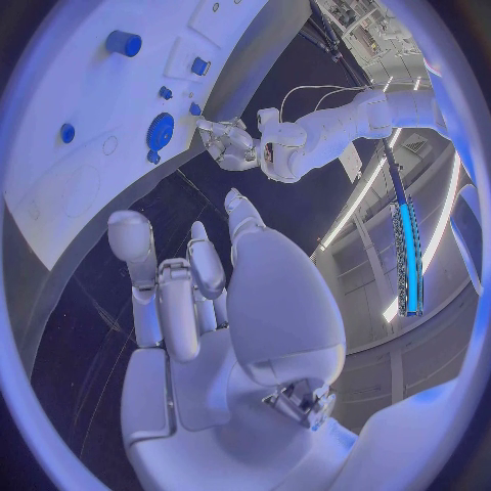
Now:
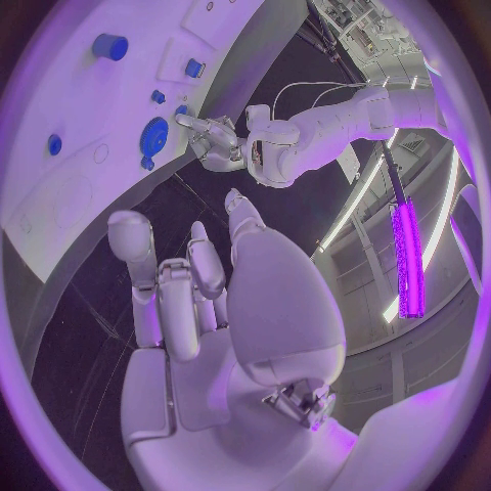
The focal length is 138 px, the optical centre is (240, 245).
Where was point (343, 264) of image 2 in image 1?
[344, 263]
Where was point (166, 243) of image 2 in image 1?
[168, 238]
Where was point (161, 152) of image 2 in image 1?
[166, 147]
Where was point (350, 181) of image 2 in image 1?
[352, 180]
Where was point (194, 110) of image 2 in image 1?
[199, 107]
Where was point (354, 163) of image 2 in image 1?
[356, 162]
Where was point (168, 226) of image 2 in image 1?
[170, 221]
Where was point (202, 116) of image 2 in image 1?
[206, 112]
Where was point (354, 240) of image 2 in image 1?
[355, 240]
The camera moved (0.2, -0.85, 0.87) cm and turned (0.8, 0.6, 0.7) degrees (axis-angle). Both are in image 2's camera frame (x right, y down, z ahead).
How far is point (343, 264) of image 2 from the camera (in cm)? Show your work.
Same point in image 1: (344, 263)
Lens distortion: too large to triangulate
Estimated depth ≈ 227.9 cm
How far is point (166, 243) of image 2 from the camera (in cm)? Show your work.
Same point in image 1: (168, 238)
Lens distortion: too large to triangulate
Estimated depth ≈ 72.1 cm
